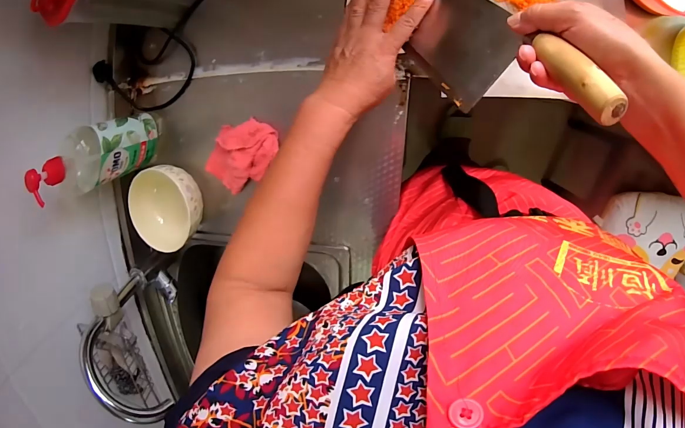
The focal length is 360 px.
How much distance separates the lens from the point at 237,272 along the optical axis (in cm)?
33.4

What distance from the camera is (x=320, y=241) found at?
1.972 ft

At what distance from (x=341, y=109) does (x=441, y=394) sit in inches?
11.00

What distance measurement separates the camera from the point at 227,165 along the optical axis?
552 mm

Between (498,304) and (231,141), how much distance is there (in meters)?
0.451

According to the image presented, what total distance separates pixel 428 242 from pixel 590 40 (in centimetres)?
17.6

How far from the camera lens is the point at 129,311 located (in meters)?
0.642

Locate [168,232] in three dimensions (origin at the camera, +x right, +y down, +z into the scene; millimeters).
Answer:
(-299, 24, 568)

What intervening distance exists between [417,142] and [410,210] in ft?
2.680

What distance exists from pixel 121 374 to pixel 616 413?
69.5 cm

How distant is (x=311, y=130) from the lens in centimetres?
35.4

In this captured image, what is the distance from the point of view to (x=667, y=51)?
358 millimetres

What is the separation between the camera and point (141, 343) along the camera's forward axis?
2.248 feet

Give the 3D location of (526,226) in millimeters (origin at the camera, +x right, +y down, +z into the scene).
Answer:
(130, 8, 235)

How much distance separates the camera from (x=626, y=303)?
173 mm

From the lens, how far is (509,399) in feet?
0.477

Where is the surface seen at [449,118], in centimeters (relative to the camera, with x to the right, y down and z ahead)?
(36.1, -33.7, 119.3)
